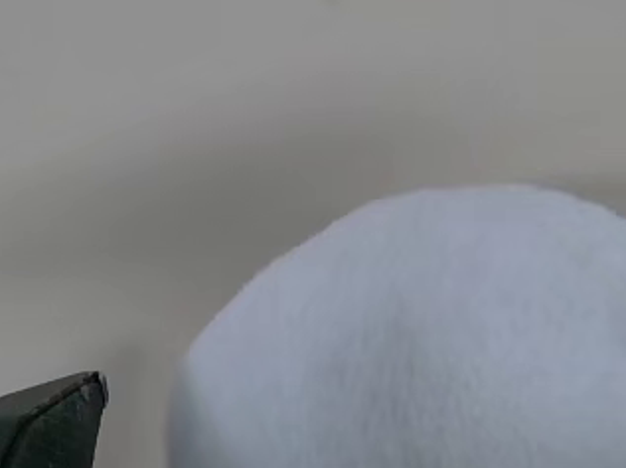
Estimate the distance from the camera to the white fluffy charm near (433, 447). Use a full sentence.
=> Relative to the camera, the white fluffy charm near (433, 447) sits at a depth of 7.0 cm.
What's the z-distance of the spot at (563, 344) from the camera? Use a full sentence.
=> In this image, the depth of the spot at (563, 344) is roughly 7.6 cm.
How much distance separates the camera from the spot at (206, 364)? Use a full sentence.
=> In this image, the depth of the spot at (206, 364) is roughly 8.5 cm.
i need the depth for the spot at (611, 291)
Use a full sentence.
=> Relative to the camera, the spot at (611, 291) sits at a depth of 8.3 cm.
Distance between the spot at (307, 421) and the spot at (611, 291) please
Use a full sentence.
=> The actual distance between the spot at (307, 421) and the spot at (611, 291) is close to 3.5 cm.
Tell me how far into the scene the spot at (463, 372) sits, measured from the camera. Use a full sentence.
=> The spot at (463, 372) appears at a camera distance of 7.2 cm.
